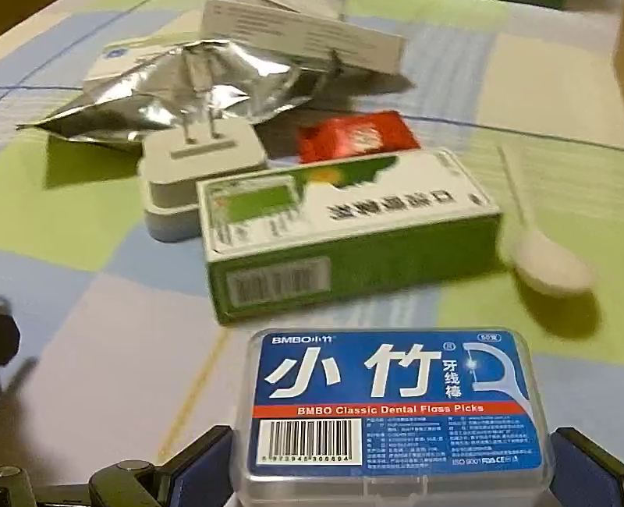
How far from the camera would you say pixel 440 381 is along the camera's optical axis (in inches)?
5.37

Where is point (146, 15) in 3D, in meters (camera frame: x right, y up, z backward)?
(-0.168, 0.234, -0.527)

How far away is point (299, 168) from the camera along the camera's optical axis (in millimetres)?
246

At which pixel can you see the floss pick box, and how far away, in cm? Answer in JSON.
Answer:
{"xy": [396, 420], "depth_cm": 12.9}

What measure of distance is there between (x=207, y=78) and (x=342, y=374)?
23.4cm

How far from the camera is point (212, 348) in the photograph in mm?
211

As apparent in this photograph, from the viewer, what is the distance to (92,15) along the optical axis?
545 millimetres

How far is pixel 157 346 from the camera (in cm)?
21.3

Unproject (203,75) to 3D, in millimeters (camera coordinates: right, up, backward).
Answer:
(-64, 102, -322)

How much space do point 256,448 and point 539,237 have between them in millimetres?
173

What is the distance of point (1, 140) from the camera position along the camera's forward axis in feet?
1.176

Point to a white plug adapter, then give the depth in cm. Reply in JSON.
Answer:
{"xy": [180, 170], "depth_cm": 25.5}

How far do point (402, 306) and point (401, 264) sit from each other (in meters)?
0.016

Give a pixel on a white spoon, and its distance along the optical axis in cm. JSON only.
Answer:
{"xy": [544, 249], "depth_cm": 22.2}

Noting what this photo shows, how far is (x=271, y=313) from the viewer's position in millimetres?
222

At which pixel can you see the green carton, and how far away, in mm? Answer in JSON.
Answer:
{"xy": [349, 233], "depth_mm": 210}

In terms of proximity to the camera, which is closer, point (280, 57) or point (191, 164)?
point (191, 164)

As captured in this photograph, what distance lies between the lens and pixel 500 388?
0.438 ft

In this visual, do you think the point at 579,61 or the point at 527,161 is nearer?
the point at 527,161

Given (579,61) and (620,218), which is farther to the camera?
(579,61)

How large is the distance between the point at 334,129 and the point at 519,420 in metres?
0.203
